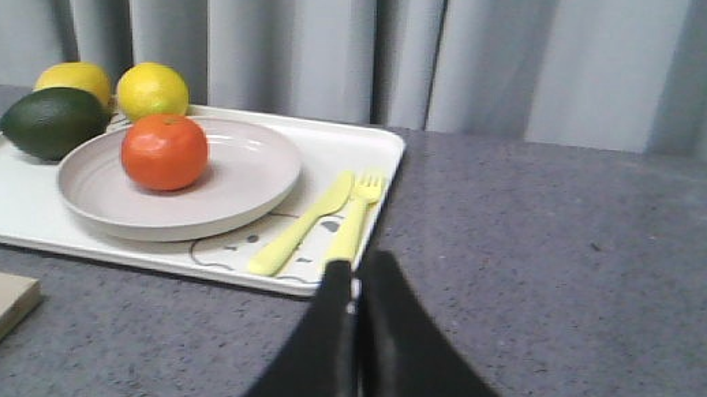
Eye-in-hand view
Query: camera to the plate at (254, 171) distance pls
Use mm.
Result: Maybe 615 millimeters.
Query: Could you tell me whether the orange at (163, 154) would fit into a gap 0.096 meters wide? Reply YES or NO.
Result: YES
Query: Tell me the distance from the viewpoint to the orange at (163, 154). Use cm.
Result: The camera is 54.2 centimeters from the orange at (163, 154).
